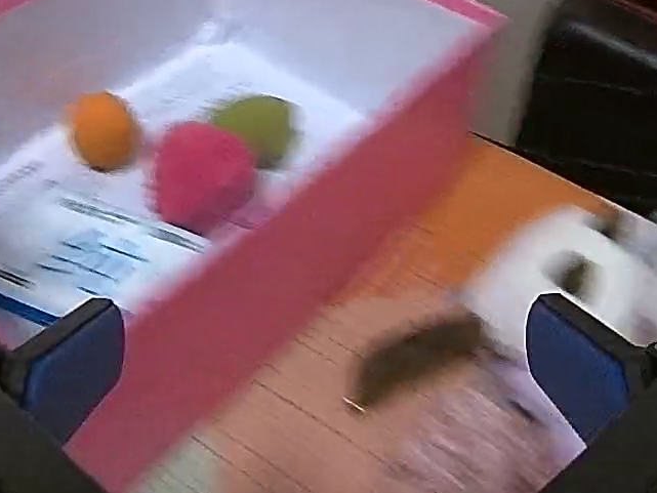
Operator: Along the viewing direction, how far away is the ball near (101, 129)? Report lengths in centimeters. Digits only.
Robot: 41.8
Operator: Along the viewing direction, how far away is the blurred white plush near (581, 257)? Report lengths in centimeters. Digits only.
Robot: 31.7
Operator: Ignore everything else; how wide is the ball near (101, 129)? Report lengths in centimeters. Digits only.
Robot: 4.1
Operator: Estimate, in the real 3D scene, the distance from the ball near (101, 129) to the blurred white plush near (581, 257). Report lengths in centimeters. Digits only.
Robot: 26.3
